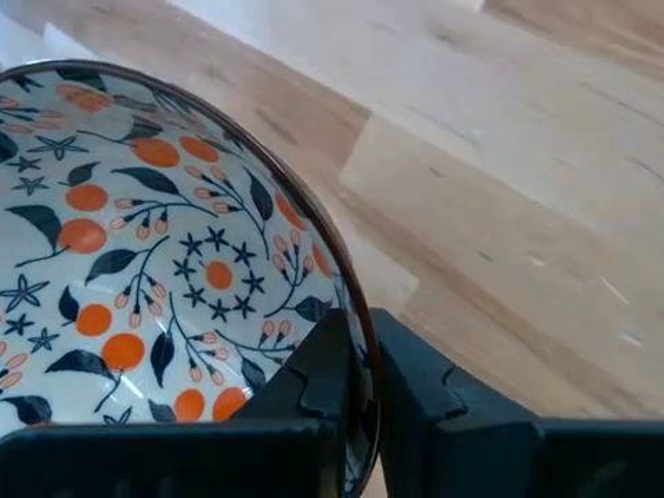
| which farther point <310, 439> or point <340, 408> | point <340, 408> |
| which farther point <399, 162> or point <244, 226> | point <399, 162> |
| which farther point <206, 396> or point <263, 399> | point <206, 396> |
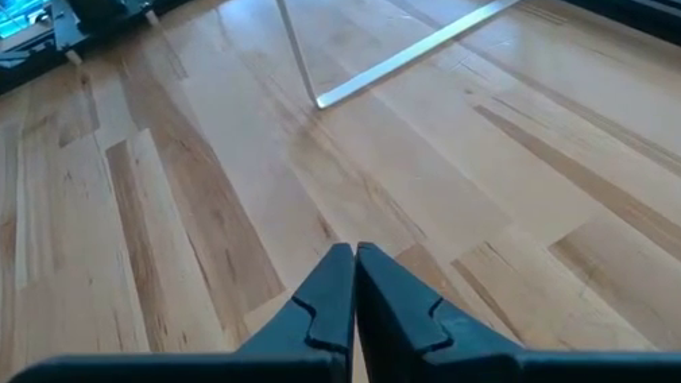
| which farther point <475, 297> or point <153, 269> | point <153, 269> |
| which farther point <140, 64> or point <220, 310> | point <140, 64> |
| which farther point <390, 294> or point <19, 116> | point <19, 116> |
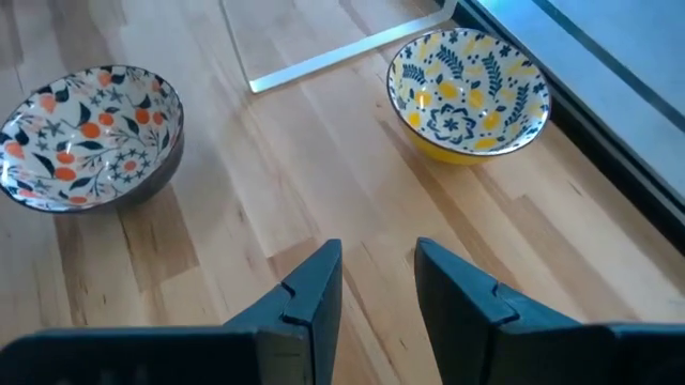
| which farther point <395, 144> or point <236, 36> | point <236, 36> |
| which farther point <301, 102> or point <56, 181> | point <301, 102> |
